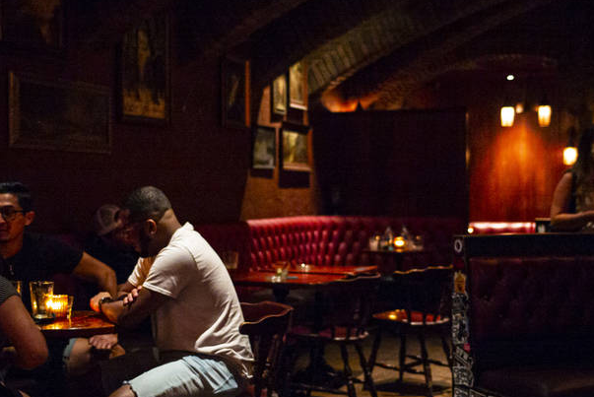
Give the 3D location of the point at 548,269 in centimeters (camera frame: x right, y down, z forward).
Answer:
(130, 37, 460)

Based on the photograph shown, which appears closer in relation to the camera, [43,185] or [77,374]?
[77,374]

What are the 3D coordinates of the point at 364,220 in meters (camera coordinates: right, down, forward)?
(0.77, 0.25, 10.03)

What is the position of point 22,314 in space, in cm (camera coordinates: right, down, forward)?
(-92, 39, 293)

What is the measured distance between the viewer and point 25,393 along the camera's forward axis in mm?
3590

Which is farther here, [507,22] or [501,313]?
[507,22]

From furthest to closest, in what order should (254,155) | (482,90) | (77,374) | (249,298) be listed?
(482,90)
(254,155)
(249,298)
(77,374)

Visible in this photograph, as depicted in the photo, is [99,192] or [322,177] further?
[322,177]

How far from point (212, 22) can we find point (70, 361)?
4.32 meters

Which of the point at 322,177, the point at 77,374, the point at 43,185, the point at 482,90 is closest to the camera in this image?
the point at 77,374

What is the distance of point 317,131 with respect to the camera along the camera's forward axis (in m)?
11.0

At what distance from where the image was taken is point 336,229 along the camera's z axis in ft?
32.7

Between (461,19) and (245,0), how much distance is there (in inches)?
169

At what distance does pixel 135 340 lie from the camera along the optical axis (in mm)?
5519

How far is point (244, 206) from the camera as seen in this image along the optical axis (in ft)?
29.6

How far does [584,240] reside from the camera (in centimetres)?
479

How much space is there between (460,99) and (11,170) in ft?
32.5

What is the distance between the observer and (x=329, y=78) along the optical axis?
33.9ft

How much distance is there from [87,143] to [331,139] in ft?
16.2

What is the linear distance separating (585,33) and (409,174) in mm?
3511

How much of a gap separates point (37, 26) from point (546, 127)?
32.4ft

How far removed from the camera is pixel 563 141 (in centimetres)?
1393

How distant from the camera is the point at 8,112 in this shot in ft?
18.7
